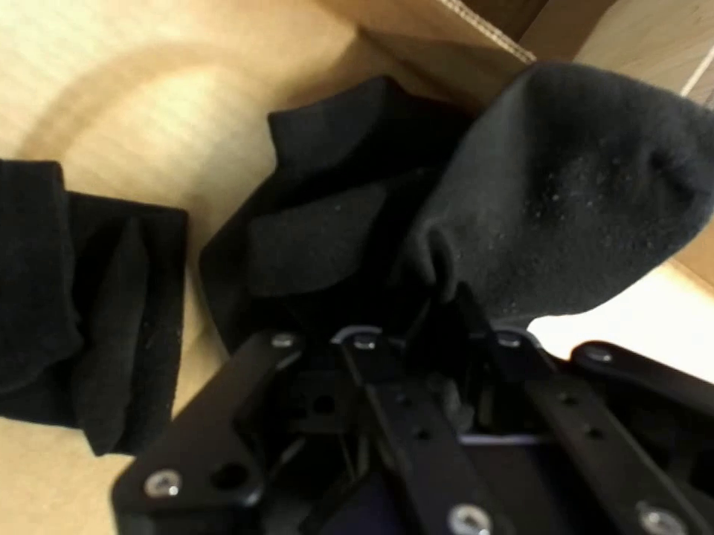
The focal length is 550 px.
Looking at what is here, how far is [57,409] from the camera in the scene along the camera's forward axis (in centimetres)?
17.0

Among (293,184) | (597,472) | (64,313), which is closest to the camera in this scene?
(597,472)

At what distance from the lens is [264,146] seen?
7.48 inches

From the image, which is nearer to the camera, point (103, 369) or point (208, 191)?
point (103, 369)

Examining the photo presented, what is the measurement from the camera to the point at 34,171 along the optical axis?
0.157 metres

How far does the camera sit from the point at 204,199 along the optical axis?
18.8cm

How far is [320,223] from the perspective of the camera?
161 millimetres

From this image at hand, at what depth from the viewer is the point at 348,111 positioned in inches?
7.14

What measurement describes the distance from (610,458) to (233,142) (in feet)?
0.497

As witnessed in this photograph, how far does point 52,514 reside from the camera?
0.616 feet

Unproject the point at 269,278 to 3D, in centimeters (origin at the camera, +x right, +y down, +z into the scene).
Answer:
(-2.7, 0.3, 16.5)

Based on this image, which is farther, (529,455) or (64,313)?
(64,313)

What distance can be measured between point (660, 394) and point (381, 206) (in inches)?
3.30

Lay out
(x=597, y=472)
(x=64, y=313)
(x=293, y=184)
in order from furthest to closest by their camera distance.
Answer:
(x=293, y=184) > (x=64, y=313) > (x=597, y=472)

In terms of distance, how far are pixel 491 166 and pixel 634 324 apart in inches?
4.44

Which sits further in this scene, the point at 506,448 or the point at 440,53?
the point at 440,53

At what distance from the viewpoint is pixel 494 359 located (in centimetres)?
12.4

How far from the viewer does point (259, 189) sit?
18.7 centimetres

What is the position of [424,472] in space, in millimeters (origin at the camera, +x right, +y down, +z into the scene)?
(10, 29, 78)

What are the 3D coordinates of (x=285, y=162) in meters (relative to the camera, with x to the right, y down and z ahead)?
(-0.024, -0.036, 0.184)

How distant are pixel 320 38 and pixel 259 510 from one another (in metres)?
0.158

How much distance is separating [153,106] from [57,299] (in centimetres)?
7.1

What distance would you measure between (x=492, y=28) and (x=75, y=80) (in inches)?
5.28
